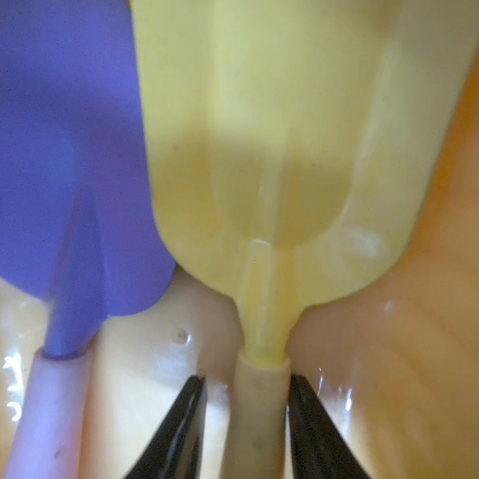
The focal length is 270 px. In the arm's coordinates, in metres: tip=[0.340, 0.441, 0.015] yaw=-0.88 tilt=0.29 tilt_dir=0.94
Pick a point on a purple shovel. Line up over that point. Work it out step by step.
Purple shovel: at (51, 173)
Spot straight below the gripper: (240, 391)
Offset right in the picture: about -0.056 m
Offset up in the picture: about 0.070 m
Picture right, in the arm's axes = (cos(yaw), sin(yaw)) = (cos(-0.88), sin(-0.88)) = (0.637, -0.771)
Picture up, in the arm's axes = (-sin(yaw), cos(yaw)) = (0.771, 0.637)
Move = offset right * picture right + offset up * picture up = -0.056 * (0.637, -0.771) + 0.070 * (0.771, 0.637) = (0.018, 0.088) m
New position = tip + move = (0.340, 0.441) + (0.018, 0.088) = (0.358, 0.529) m
Length of the move = sqrt(0.018^2 + 0.088^2) = 0.090 m
Lined up to begin with (within 0.02 m)? 0.090 >= 0.02, so no
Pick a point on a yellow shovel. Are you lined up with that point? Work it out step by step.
Yellow shovel: at (301, 97)
Spot straight below the gripper: (240, 391)
Offset right in the picture: about 0.016 m
Offset up in the picture: about 0.087 m
Picture right, in the arm's axes = (cos(yaw), sin(yaw)) = (cos(-0.88), sin(-0.88)) = (0.637, -0.771)
Picture up, in the arm's axes = (-sin(yaw), cos(yaw)) = (0.771, 0.637)
Move = offset right * picture right + offset up * picture up = 0.016 * (0.637, -0.771) + 0.087 * (0.771, 0.637) = (0.077, 0.043) m
New position = tip + move = (0.340, 0.441) + (0.077, 0.043) = (0.417, 0.484) m
Length of the move = sqrt(0.077^2 + 0.043^2) = 0.088 m
Lined up (within 0.02 m)? 0.088 >= 0.02, so no
